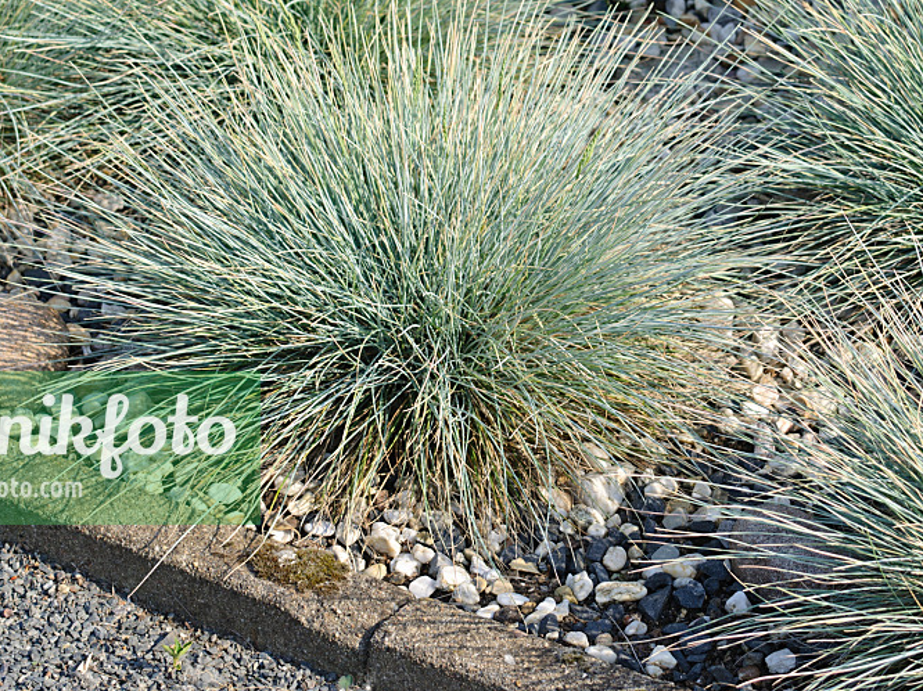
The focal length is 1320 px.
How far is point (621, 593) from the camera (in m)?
2.068
